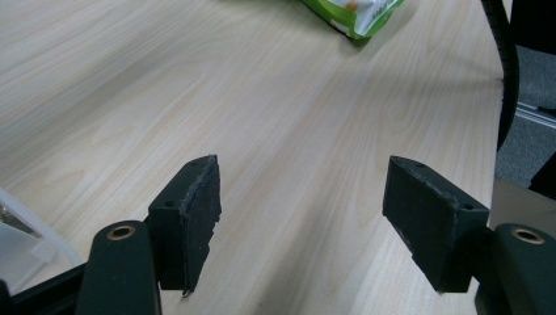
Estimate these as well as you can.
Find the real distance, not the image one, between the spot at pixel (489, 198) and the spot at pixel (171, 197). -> 19.5 centimeters
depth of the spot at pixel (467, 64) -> 25.9 centimeters
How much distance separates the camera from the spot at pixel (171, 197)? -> 7.1 centimeters
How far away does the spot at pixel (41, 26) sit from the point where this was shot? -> 27.3 centimeters
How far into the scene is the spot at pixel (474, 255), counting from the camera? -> 7.1 centimeters
